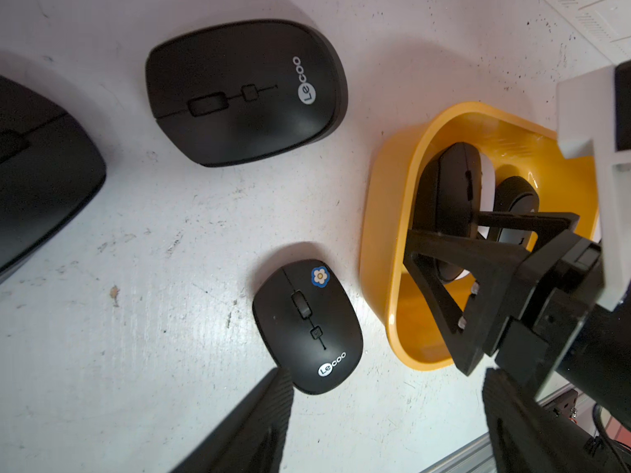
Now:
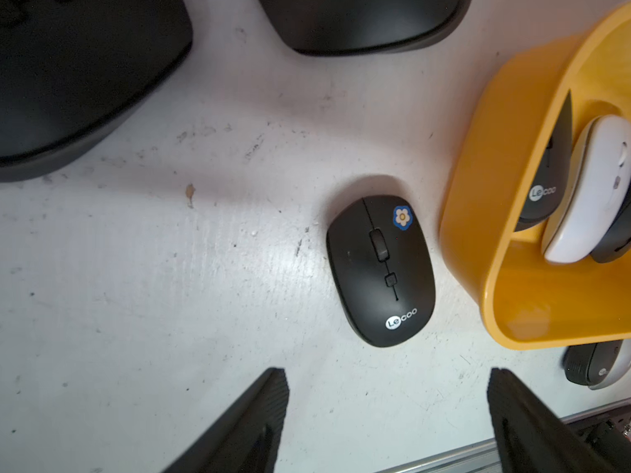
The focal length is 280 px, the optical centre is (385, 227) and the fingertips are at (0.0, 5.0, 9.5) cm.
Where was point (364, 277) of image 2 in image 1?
[292, 335]
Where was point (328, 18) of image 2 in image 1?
[231, 138]
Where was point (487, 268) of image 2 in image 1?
[388, 302]
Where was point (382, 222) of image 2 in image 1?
[302, 284]
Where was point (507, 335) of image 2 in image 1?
[418, 359]
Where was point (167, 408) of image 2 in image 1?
out of view
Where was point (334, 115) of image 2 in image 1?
[247, 203]
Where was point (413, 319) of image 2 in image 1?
[344, 363]
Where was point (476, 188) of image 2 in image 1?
[375, 244]
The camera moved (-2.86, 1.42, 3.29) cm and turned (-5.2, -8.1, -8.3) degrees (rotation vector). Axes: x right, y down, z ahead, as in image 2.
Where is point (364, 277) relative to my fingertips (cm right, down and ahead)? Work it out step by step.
Same point in image 1: (292, 335)
Lens distortion: small
Without the rotation = (292, 335) rotated by (5.2, 8.1, 8.3) degrees = (324, 293)
Shift in x = 324 - 364 = -40 px
Pixels from centre = 324 - 385 = -61 px
Depth = (focal length × move right - pixels from centre × move ahead) / shift = (280 × (-2.86) - (-61) × 3.29) / (-40) = (-800.8 - (-200.69)) / (-40) = -600.11 / (-40) = 15.0 cm
Right of the camera ≈ -1.1 cm
Down from the camera ≈ 2.5 cm
Offset = (right, down, depth) - fingertips = (-1.1, 2.5, 15.0) - (0.0, 5.0, 9.5) = (-1.1, -2.5, 5.5) cm
Would closing now pinch that exact spot? no
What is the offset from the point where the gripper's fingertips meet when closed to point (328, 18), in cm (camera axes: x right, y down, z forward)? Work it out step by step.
Same point in image 1: (231, 138)
Lens distortion: small
Without the rotation = (231, 138) rotated by (5.2, 8.1, 8.3) degrees = (290, 97)
Shift in y = 97 - 18 = 79 px
Pixels from centre = 97 - 227 = -130 px
Depth = (focal length × move down - pixels from centre × move ahead) / shift = (280 × 1.42 - (-130) × 3.29) / 79 = (397.6 - (-427.7)) / 79 = 825.3 / 79 = 10.4 cm
Right of the camera ≈ -2.1 cm
Down from the camera ≈ -7.3 cm
Offset = (right, down, depth) - fingertips = (-2.1, -7.3, 10.4) - (0.0, 5.0, 9.5) = (-2.1, -12.3, 0.9) cm
Would closing now pinch that exact spot? no
